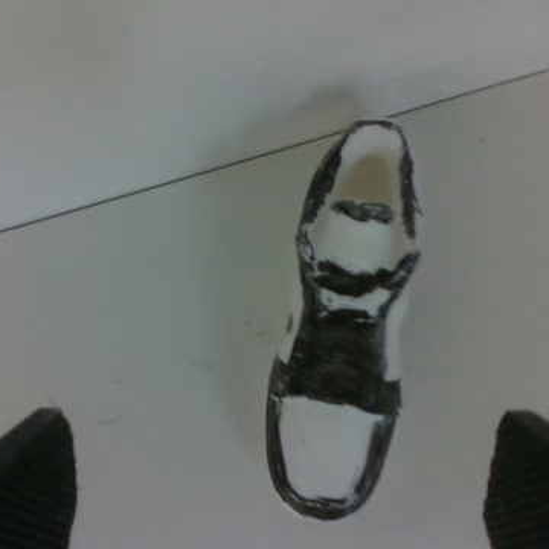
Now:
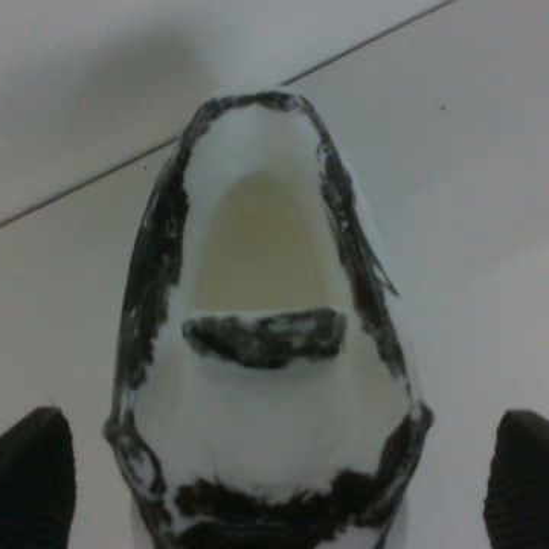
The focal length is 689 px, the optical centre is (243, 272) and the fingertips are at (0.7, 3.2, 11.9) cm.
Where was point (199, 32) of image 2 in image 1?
[360, 86]
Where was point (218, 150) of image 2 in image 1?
[358, 141]
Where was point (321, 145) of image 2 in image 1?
[402, 146]
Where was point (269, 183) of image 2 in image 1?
[377, 159]
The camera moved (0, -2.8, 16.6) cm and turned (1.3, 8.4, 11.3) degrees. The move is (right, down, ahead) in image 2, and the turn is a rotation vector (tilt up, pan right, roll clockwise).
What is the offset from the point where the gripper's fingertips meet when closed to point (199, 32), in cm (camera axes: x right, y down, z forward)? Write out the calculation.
Same point in image 1: (360, 86)
Lens distortion: small
Without the rotation = (360, 86) rotated by (-1.3, -8.4, -11.3) degrees = (222, 95)
Parallax in y = 95 − 32 = 63 px
Pixels from centre = 95 − 272 = -177 px
Depth = (focal length × move down − pixels from centre × move ahead) / parallax = (689 × (-2.8) − (-177) × 16.6) / 63 = (-1929.2 − (-2938.2)) / 63 = 1009 / 63 = 16.0 cm
Right of the camera = (x − centre x) × depth / focal length = (199 − 243) × 16.0 / 689 = -1.0 cm
Down from the camera = (y − centre y) × depth / focal length = (32 − 272) × 16.0 / 689 = -5.6 cm
From the fingertips = (right, down, depth) − fingertips = (-1.0, -5.6, 16.0) − (0.7, 3.2, 11.9) = (-1.7, -8.8, 4.1) cm
Would closing now pinch that exact spot? no
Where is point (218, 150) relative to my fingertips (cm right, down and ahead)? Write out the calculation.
Same point in image 1: (358, 141)
Lens distortion: small, but the shift is too small to rely on once the turn is undone
Depth ≈ 12.5 cm
Right of the camera = (x − centre x) × depth / focal length = (218 − 243) × 12.5 / 689 = -0.5 cm
Down from the camera = (y − centre y) × depth / focal length = (150 − 272) × 12.5 / 689 = -2.2 cm
From the fingertips = (right, down, depth) − fingertips = (-0.5, -2.2, 12.5) − (0.7, 3.2, 11.9) = (-1.2, -5.4, 0.6) cm
Would closing now pinch that exact spot? no
